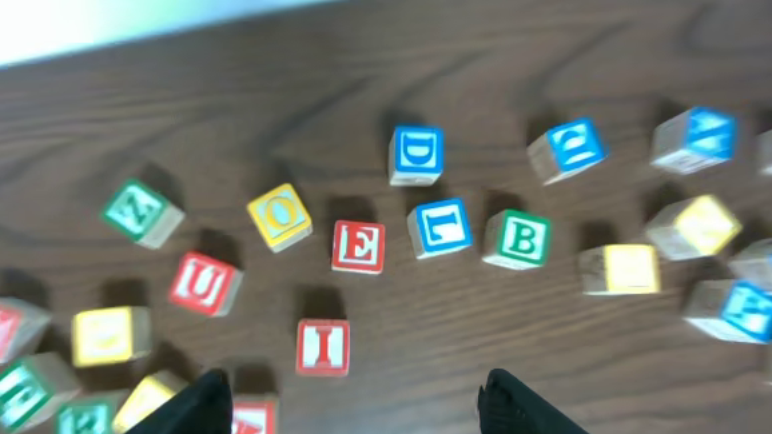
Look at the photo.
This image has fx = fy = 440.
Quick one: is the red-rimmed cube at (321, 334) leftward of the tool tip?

Yes.

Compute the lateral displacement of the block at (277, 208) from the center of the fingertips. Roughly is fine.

The left-right offset of the block at (277, 208) with respect to the end effector is 4 cm left.

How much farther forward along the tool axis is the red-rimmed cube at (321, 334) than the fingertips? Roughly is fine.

Counting only the direction the gripper points, the red-rimmed cube at (321, 334) is ahead of the jaw tips by 13 cm.

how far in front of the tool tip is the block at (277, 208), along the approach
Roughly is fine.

The approach-axis offset between the TCP and the block at (277, 208) is 17 cm.

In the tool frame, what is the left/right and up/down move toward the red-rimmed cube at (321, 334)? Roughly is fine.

The sideways and vertical offset from the gripper's axis to the red-rimmed cube at (321, 334) is 2 cm left and 8 cm down.

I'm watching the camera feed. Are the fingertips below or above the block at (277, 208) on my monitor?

The fingertips appear below the block at (277, 208) in the picture.

